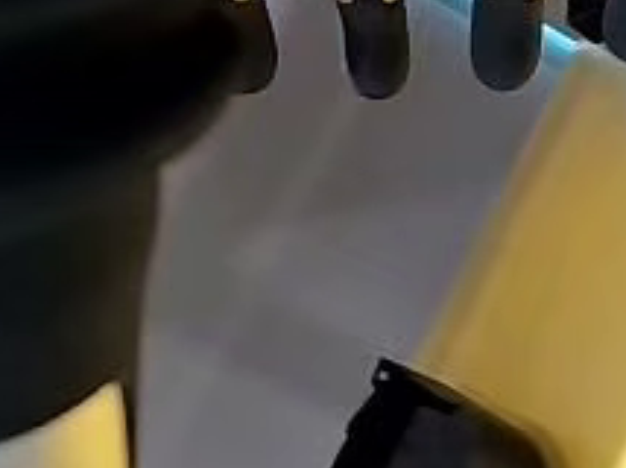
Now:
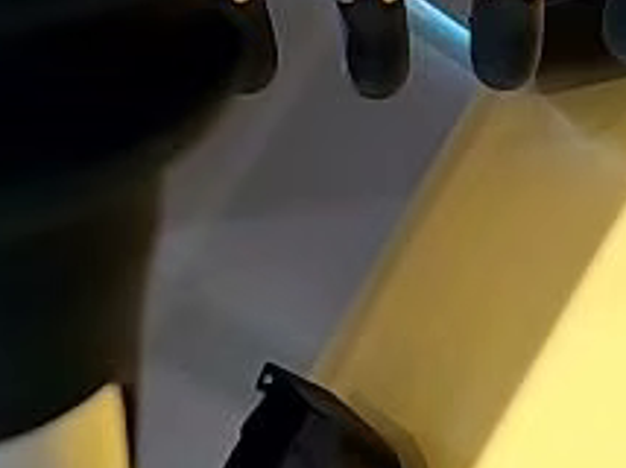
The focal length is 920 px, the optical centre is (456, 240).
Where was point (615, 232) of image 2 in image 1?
out of view
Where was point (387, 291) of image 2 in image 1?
[485, 281]
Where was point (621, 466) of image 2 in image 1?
out of view
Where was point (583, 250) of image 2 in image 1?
out of view
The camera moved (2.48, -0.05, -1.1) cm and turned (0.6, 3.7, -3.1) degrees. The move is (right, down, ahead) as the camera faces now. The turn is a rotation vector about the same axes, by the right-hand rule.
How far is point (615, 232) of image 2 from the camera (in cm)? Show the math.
In image 1: out of view, so can't triangulate
Estimated depth ≈ 32.9 cm
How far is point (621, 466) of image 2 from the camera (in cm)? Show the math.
In image 1: out of view, so can't triangulate
Estimated depth ≈ 24.0 cm
